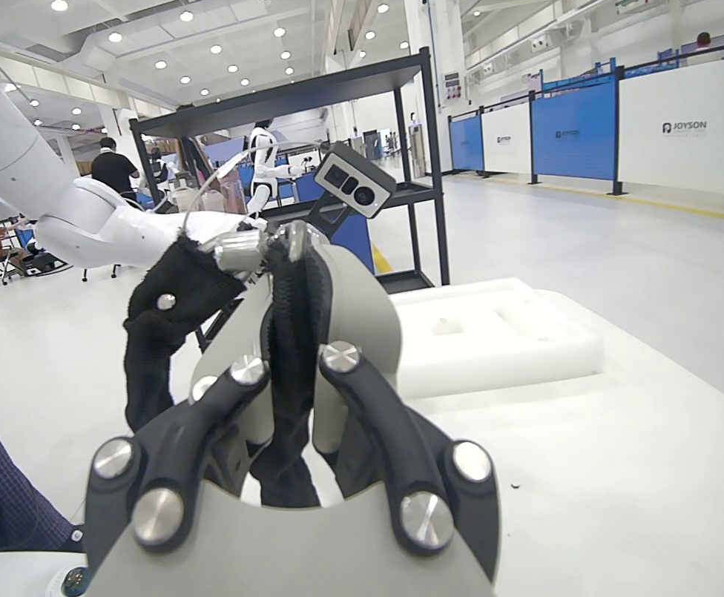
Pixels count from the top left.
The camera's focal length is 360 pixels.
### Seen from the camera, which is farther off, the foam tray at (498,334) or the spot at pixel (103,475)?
the foam tray at (498,334)

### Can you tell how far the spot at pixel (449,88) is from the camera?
about 390 centimeters

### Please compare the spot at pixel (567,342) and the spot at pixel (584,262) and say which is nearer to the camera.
the spot at pixel (567,342)

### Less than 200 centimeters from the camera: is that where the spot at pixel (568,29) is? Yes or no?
no

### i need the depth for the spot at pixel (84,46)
about 422 centimeters

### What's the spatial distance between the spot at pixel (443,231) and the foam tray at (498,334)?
about 50 centimeters

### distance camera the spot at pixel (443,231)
about 94 centimeters

